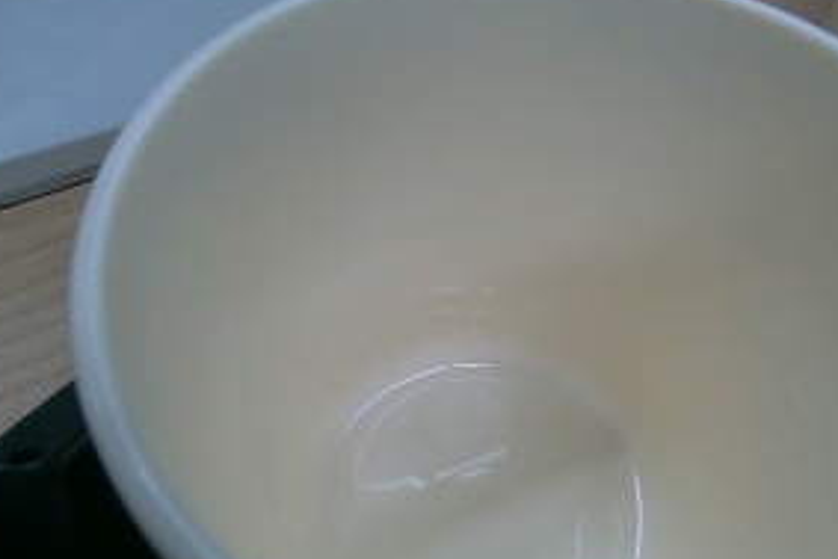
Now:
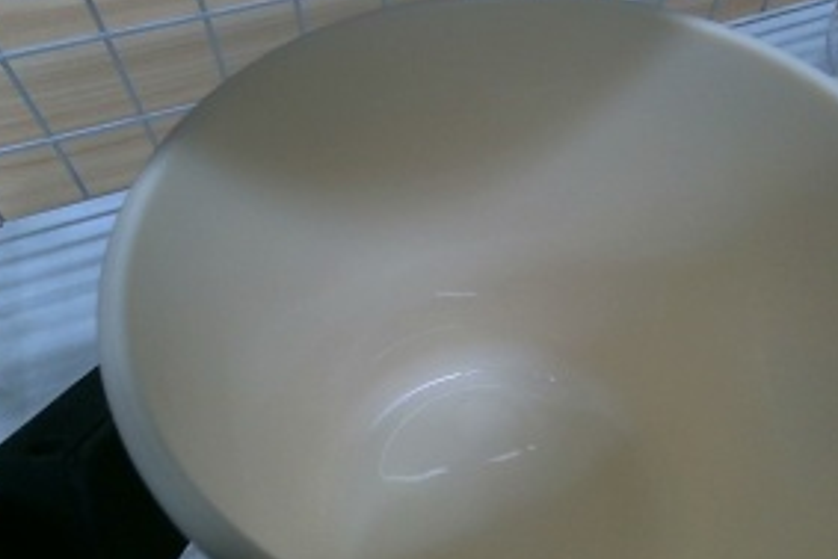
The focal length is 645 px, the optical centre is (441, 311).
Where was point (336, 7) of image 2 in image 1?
out of view
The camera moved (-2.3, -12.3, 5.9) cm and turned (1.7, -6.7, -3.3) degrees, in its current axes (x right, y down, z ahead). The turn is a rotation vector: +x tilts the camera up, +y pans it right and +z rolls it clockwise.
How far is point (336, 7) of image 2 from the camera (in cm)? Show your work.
Match in image 1: out of view, so can't triangulate
Estimated depth ≈ 27.9 cm
